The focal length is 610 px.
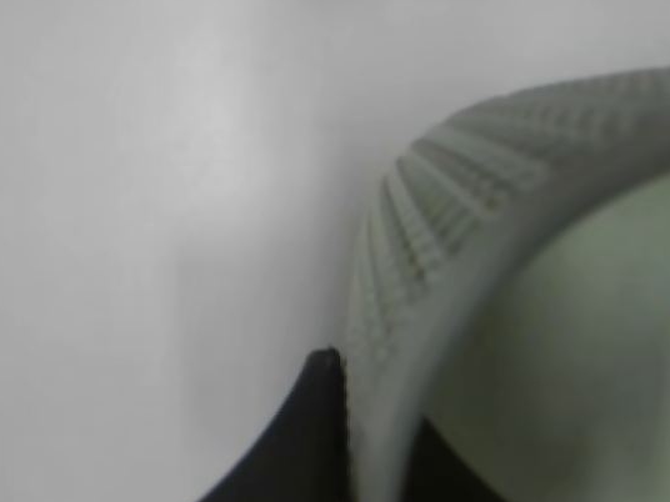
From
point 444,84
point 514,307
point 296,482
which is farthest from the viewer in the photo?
point 444,84

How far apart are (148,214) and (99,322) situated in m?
0.046

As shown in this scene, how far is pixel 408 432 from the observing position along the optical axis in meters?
0.088

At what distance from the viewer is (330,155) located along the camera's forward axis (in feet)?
0.732

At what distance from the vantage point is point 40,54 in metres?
0.204

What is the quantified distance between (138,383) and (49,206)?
7.5 centimetres

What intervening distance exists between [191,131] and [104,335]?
0.084 m

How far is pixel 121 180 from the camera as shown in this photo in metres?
0.218

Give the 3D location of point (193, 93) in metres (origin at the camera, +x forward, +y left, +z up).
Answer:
(0.212, 0.049, 0.055)

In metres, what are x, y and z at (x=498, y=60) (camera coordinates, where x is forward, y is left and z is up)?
(0.220, -0.058, 0.068)

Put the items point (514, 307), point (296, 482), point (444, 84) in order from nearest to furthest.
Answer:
point (296, 482), point (514, 307), point (444, 84)

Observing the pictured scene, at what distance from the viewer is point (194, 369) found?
241 mm

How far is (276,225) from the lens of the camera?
228mm

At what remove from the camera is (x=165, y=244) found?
0.741 ft

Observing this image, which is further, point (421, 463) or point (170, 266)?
point (170, 266)

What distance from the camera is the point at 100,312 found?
23.0 centimetres

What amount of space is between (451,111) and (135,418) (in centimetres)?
16.9

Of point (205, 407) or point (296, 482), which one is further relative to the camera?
point (205, 407)

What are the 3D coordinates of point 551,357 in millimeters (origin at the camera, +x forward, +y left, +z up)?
(176, -62, -30)

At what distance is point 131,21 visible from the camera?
20.4 centimetres

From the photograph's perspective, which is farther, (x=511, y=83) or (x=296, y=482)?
(x=511, y=83)

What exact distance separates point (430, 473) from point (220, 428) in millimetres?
188

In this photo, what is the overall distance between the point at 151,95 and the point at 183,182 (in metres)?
0.032
